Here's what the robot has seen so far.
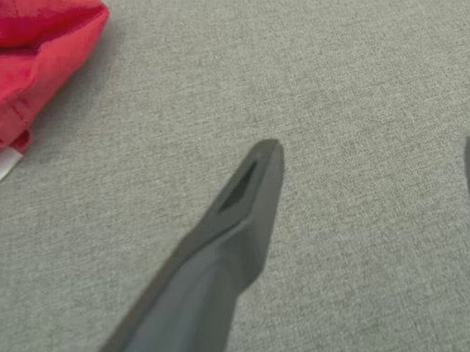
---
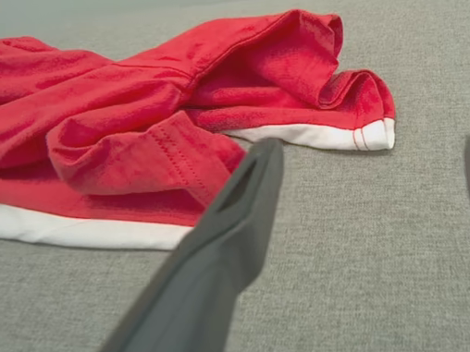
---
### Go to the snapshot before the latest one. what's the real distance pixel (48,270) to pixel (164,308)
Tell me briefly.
13.0 cm

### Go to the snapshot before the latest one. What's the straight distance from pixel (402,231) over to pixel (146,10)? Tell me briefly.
Just about 20.4 cm.

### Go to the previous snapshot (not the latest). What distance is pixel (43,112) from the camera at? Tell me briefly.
Roughly 24.2 cm from the viewpoint.

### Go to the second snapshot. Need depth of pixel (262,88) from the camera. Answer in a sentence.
I'd say 28.2 cm.

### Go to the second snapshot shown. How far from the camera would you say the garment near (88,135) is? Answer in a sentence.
It's roughly 24.9 cm from the lens.

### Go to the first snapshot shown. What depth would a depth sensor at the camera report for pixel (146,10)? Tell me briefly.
About 28.3 cm.

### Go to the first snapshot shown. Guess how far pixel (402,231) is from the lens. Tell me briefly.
Depth: 16.0 cm.

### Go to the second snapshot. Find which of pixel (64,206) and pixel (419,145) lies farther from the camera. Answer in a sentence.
Pixel (64,206) is further away.

